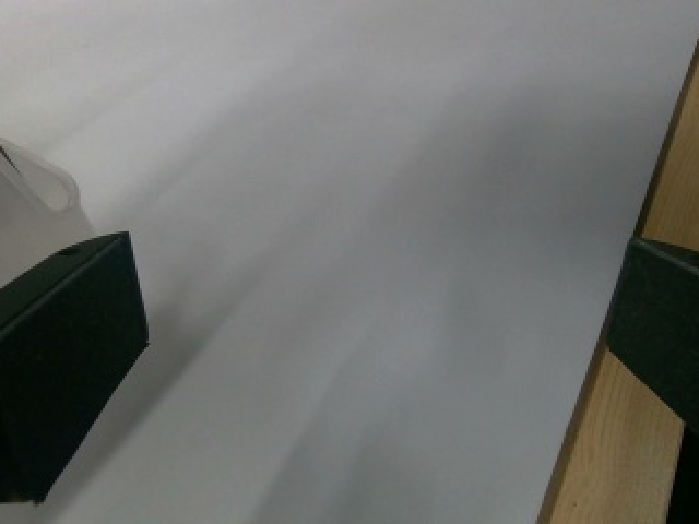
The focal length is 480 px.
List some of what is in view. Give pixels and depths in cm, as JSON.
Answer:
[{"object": "tabletop", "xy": [372, 219], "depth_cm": 20.4}]

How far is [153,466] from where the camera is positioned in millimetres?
144

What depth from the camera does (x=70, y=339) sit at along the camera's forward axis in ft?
0.228

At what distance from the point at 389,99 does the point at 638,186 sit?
12.9 cm

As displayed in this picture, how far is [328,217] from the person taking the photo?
0.677 feet

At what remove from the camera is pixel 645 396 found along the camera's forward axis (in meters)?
0.152

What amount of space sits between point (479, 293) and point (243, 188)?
4.60 inches

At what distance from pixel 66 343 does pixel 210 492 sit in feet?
0.294

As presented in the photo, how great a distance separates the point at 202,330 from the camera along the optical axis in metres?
0.174

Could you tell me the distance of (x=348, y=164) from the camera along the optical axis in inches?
8.94

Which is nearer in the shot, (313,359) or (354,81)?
(313,359)

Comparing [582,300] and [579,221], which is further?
[579,221]

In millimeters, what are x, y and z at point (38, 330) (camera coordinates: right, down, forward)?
(-42, 9, 64)

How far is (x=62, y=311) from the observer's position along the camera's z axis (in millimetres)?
68

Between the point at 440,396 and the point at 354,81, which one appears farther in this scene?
the point at 354,81

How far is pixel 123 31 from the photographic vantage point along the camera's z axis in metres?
0.335

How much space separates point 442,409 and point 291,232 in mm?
95

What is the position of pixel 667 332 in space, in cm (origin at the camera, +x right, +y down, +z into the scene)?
(5.3, 1.2, 7.9)
